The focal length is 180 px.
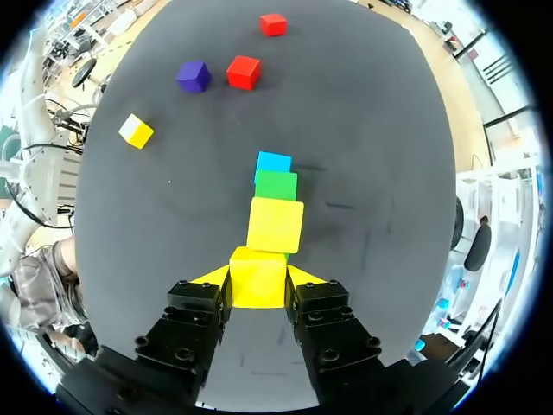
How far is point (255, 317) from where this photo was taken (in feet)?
0.60

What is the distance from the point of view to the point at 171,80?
19.7 centimetres

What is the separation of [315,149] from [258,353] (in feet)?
0.88

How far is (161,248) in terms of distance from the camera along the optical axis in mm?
189

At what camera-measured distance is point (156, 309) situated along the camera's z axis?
18.6 cm

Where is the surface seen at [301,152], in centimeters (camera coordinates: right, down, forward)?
(3.9, -5.3, 18.9)

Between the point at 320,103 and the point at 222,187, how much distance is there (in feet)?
0.50

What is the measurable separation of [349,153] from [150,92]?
28.8cm

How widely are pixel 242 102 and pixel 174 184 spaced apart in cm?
12.4

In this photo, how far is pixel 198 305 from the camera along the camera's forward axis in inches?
2.64

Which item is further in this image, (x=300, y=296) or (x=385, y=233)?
(x=385, y=233)

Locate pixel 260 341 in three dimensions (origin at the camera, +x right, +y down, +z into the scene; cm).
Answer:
(-0.6, 17.7, 18.2)

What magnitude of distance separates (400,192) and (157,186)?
0.30m

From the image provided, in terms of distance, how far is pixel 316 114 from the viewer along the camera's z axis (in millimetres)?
190

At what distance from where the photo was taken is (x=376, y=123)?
0.19 meters

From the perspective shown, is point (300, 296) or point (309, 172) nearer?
point (300, 296)

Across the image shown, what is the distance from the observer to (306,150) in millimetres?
189

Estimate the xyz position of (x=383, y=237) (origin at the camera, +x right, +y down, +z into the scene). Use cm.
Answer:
(14.1, 4.3, 18.3)

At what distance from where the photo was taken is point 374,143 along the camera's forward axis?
0.19 meters

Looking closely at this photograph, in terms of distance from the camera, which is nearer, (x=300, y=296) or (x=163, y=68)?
(x=300, y=296)

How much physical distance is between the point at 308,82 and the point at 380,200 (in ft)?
0.56
